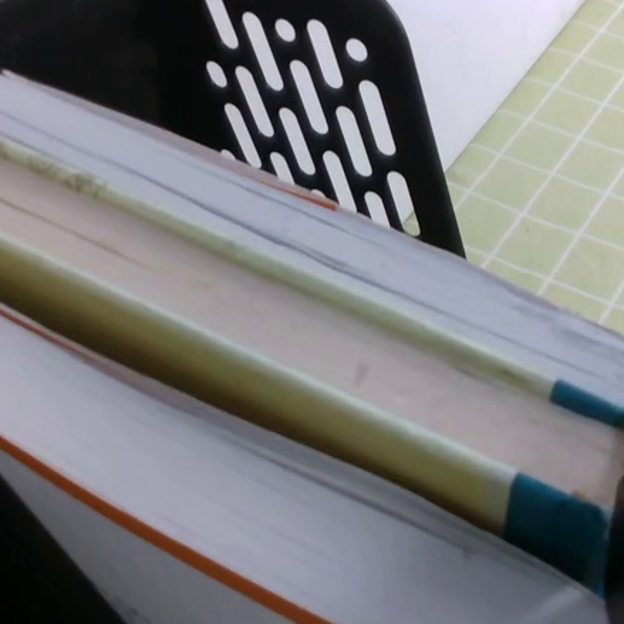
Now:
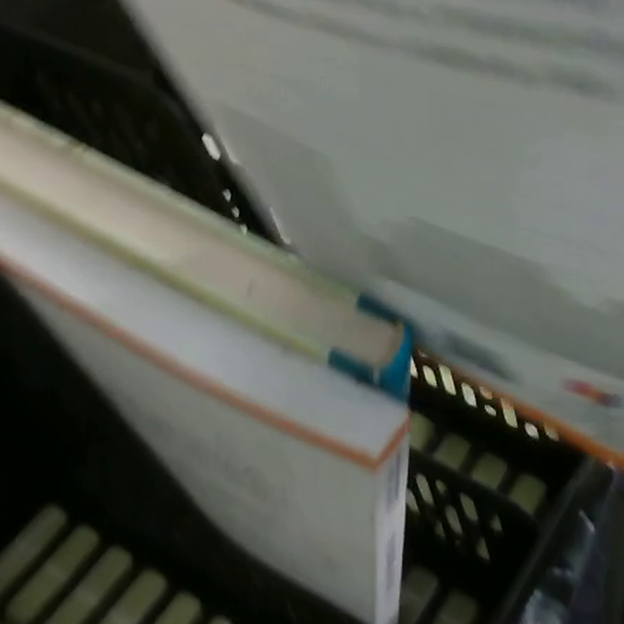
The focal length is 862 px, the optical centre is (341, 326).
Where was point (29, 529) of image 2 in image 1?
out of view
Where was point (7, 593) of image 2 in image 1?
out of view
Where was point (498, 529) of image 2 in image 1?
out of view
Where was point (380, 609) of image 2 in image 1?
out of view
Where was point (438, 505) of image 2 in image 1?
out of view
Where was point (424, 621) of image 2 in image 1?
out of view
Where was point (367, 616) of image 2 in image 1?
out of view
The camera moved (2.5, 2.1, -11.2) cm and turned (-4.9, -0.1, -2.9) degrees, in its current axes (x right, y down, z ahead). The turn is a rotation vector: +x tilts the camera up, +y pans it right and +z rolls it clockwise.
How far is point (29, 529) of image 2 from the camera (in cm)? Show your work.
In image 1: out of view, so can't triangulate
Estimated depth ≈ 50.0 cm
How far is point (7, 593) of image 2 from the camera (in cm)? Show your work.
In image 1: out of view, so can't triangulate
Estimated depth ≈ 47.8 cm
